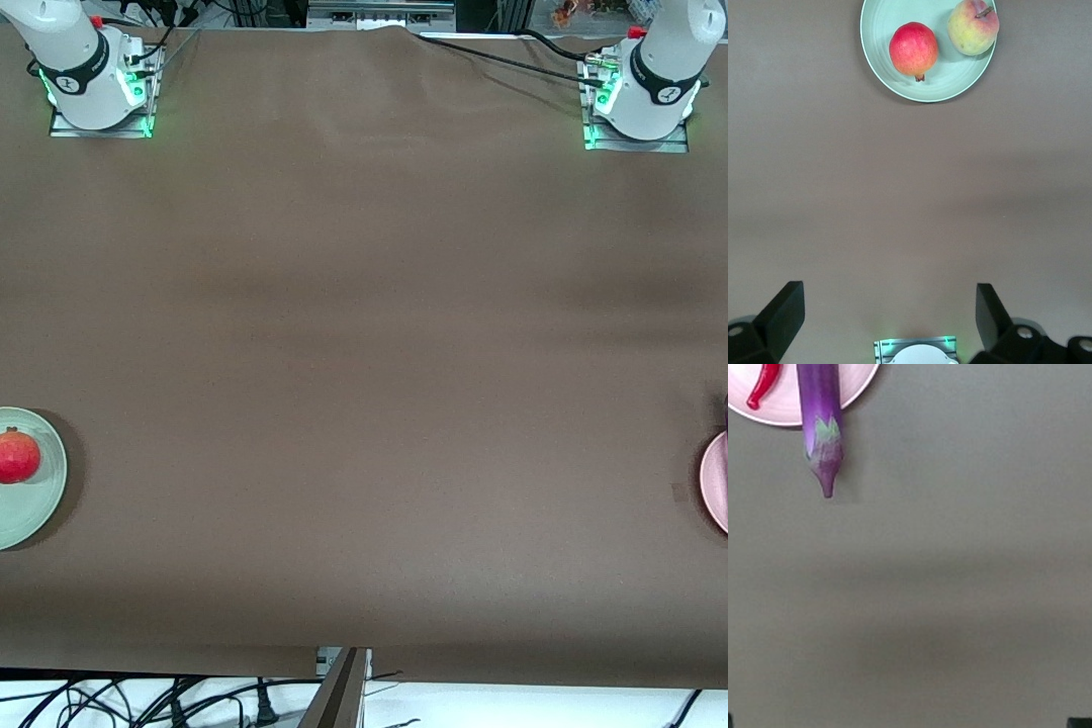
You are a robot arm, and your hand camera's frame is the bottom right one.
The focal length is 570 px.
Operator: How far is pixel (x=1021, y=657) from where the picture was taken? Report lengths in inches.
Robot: 23.7 inches
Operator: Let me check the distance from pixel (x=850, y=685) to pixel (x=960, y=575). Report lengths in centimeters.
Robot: 17.0 centimeters
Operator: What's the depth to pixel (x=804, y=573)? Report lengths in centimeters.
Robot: 60.3 centimeters
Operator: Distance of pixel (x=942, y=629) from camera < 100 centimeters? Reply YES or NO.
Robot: YES
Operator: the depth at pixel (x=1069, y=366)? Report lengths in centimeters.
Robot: 53.9 centimeters
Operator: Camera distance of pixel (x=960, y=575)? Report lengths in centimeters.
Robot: 59.0 centimeters
